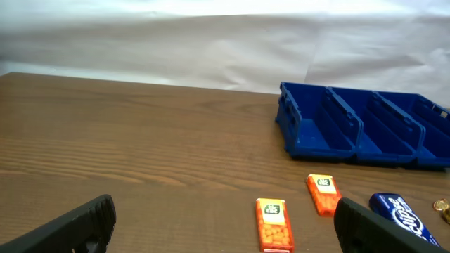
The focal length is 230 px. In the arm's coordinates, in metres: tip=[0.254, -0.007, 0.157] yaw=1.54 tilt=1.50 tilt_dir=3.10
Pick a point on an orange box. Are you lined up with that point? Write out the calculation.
Orange box: at (272, 217)
Going straight down, the gripper lands: below the picture
Gap right in the picture ≈ 0.070 m
Gap up in the picture ≈ 0.118 m
Picture right, in the arm's axes = (cos(yaw), sin(yaw)) = (cos(1.54), sin(1.54)) = (0.031, 1.000)
Picture up, in the arm's axes = (-sin(yaw), cos(yaw)) = (-1.000, 0.031)
Move = gap right × picture right + gap up × picture up = 0.070 × (0.031, 1.000) + 0.118 × (-1.000, 0.031) = (-0.116, 0.074) m
New position = tip + move = (0.254, -0.007) + (-0.116, 0.074) = (0.138, 0.067) m
Length of the move = √((-0.116)² + 0.074²) = 0.138 m
Lined up (within 0.02 m)? 0.138 ≥ 0.02, so no
